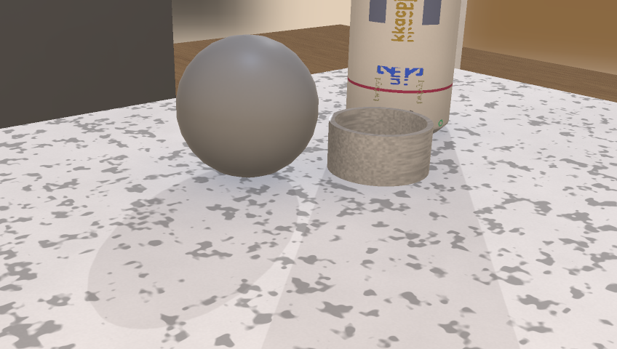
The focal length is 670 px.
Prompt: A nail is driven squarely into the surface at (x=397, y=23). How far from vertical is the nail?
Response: 90 deg

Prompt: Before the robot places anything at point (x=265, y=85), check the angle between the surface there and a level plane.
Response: 63 deg

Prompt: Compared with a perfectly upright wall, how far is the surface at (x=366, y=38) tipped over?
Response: 0 deg

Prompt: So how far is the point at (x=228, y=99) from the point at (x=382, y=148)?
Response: 6.4 cm

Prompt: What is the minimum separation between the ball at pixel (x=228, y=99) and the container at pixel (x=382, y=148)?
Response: 0.7 cm

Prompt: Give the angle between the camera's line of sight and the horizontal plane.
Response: 21 deg

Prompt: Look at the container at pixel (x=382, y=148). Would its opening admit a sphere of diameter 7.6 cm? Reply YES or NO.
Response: NO

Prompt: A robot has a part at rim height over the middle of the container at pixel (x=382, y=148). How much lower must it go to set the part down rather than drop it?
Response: 1.6 cm

